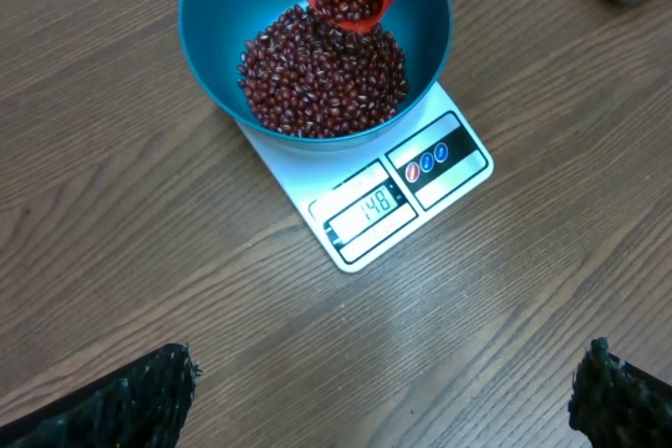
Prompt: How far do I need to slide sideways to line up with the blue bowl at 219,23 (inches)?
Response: left: 4.6 in

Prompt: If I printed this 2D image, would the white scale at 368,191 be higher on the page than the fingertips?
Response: yes

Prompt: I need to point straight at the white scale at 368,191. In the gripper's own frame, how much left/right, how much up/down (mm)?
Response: left: 17 mm, down: 42 mm

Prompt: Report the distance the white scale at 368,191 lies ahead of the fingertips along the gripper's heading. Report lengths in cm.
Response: about 22.3 cm

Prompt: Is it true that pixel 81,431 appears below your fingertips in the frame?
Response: yes

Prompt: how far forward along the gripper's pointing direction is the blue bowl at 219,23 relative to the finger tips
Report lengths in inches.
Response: about 9.3 in

